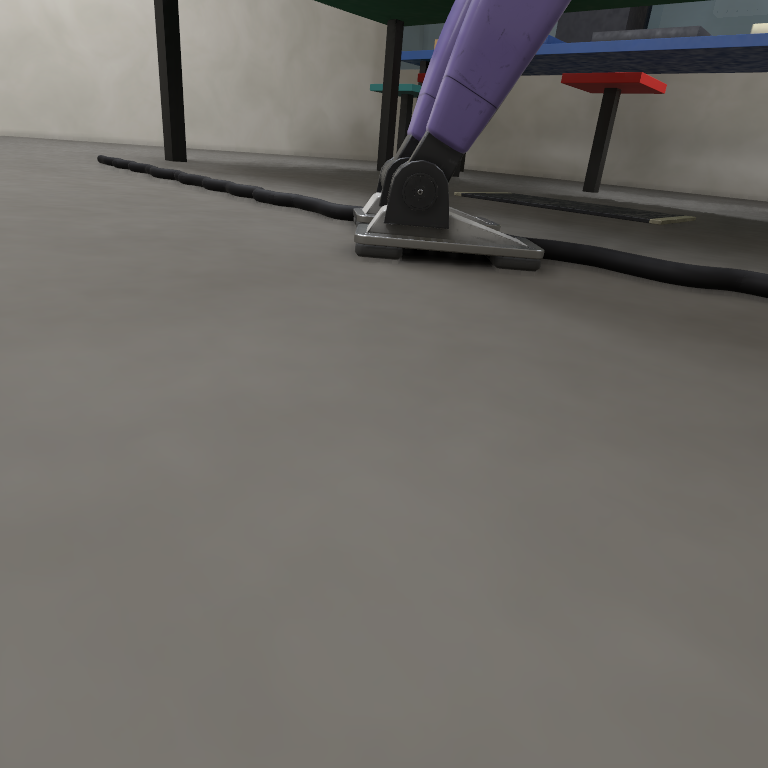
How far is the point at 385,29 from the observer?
489.5 centimetres

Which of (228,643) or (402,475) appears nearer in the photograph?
(228,643)

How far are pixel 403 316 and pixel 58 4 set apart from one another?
390.7 cm

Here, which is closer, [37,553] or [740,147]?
[37,553]

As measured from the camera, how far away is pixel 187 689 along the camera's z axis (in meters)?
0.116

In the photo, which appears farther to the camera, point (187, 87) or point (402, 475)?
point (187, 87)

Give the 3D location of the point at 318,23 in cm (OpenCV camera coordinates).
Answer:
(-52.7, -290.2, 437.1)

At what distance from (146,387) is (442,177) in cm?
42.0

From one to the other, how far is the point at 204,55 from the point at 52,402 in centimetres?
438.0

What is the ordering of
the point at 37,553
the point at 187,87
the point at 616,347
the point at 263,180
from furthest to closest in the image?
the point at 187,87 → the point at 263,180 → the point at 616,347 → the point at 37,553

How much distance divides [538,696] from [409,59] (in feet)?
13.573

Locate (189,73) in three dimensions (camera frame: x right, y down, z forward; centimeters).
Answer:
(-134.4, -214.5, 375.1)

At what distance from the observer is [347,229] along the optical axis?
2.550 ft

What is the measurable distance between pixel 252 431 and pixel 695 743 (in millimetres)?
169

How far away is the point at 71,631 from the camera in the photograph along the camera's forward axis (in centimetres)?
12.7

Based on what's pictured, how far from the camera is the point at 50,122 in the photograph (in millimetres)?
3246

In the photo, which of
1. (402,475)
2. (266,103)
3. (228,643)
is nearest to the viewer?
(228,643)

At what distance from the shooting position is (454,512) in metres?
0.181

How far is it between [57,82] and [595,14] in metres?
3.267

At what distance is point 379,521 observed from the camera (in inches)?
6.84

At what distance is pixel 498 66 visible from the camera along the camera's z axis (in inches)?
20.59

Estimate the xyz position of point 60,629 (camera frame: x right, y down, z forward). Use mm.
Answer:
(-76, 57, 127)

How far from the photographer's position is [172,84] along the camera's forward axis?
6.506 ft
